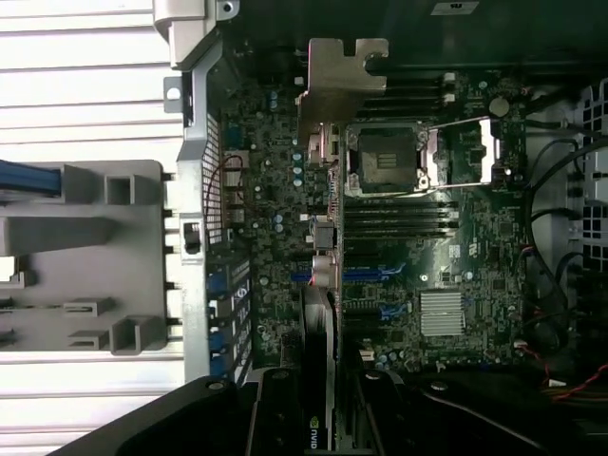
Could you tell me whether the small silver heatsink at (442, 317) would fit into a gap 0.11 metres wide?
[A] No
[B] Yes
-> B
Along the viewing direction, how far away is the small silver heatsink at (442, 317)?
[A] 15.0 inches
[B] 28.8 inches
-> A
